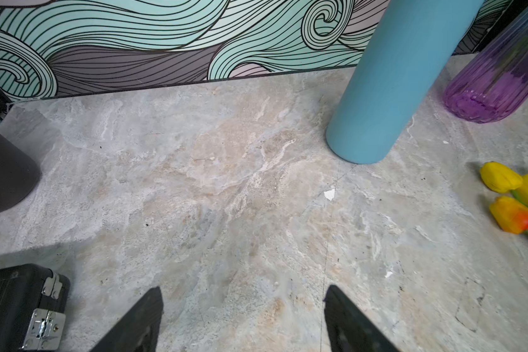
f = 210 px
1. I want to know the distance between the gripper fingertips and the yellow tulip at column 493, row 172. No need to be exact. Don't use digits.
forty-three centimetres
2. Compute the x-y correction (gripper frame, no approach) needed to point the gripper at the blue vase at column 428, row 17. No need to be exact. Don't use digits.
right seventeen centimetres and up twelve centimetres
3. How much reach is still needed along the approach axis to get level with the blue vase at column 428, row 17? No need to be exact. Don't use digits.
seventeen centimetres
